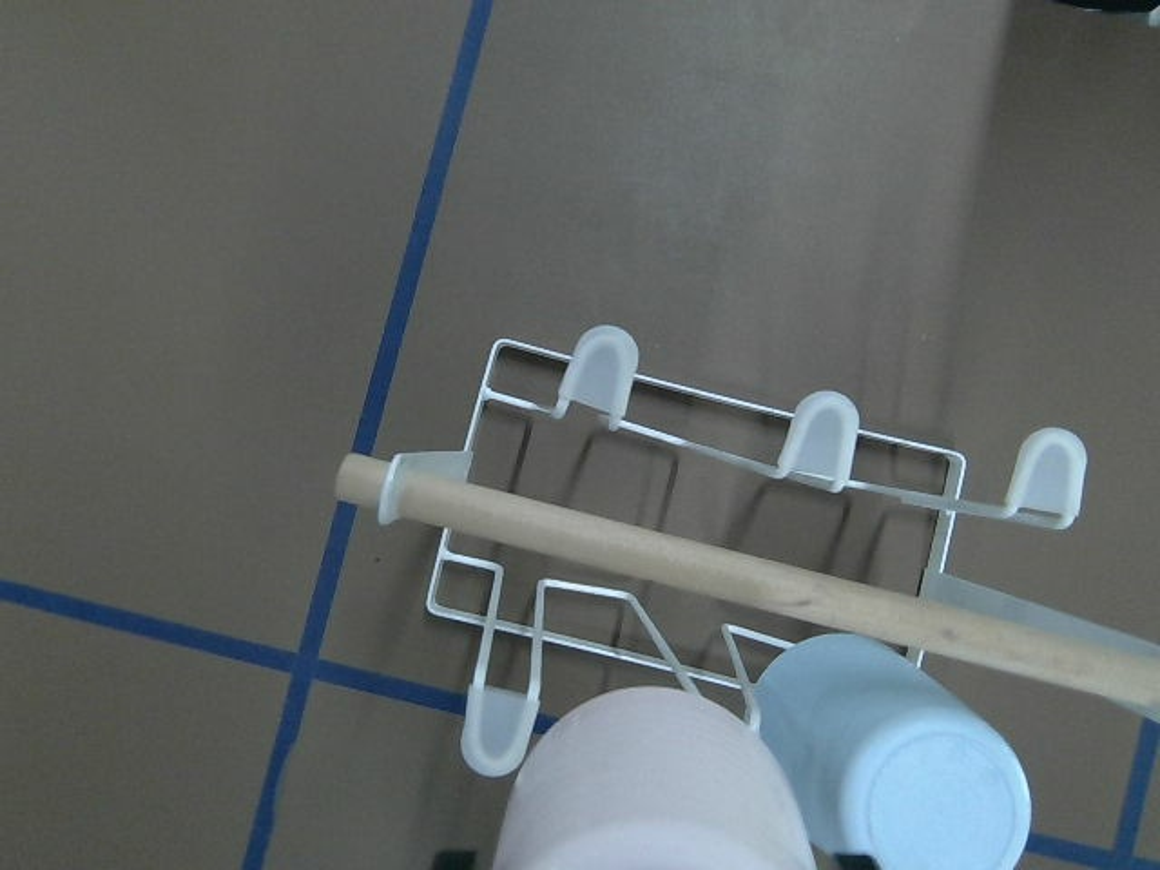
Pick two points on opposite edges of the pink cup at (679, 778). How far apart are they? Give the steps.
True size ≈ 5.5 cm
Opposite edges: (517, 778), (785, 778)
Size in pixels = 785 - 517 = 268 px
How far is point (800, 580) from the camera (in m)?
0.226
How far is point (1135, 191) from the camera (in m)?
0.408
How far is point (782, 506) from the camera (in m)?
0.399
